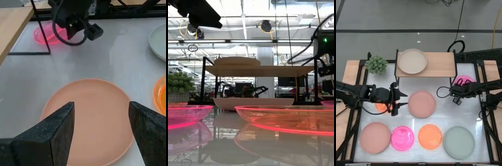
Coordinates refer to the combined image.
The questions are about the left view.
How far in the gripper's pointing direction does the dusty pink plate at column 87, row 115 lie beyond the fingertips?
It's 7.8 inches.

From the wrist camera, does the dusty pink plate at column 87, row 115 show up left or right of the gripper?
From what I can see, left.

